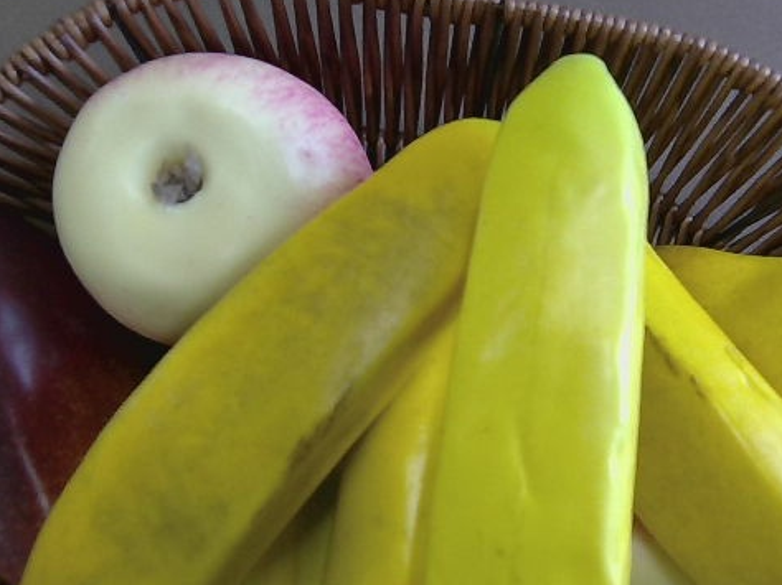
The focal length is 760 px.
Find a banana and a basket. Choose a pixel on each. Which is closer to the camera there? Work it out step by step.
Banana: pixel (193, 478), depth ≈ 14.9 cm
Basket: pixel (759, 173), depth ≈ 23.2 cm
Depths: 14.9 < 23.2
Closer: banana
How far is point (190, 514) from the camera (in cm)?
14.9
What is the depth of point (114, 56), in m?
0.218
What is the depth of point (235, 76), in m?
0.183
